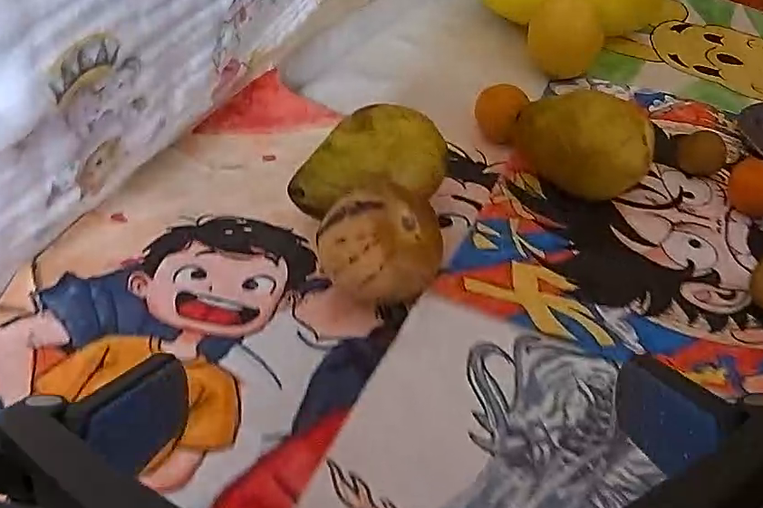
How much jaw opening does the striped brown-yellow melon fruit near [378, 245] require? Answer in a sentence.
To grasp the striped brown-yellow melon fruit near [378, 245], the gripper must open about 4.8 centimetres.
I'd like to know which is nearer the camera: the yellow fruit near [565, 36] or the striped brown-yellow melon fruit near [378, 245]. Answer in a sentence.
In the depth comparison of the yellow fruit near [565, 36] and the striped brown-yellow melon fruit near [378, 245], the closer one is the striped brown-yellow melon fruit.
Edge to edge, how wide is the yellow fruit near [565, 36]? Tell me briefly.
The yellow fruit near [565, 36] is roughly 5.1 centimetres across.
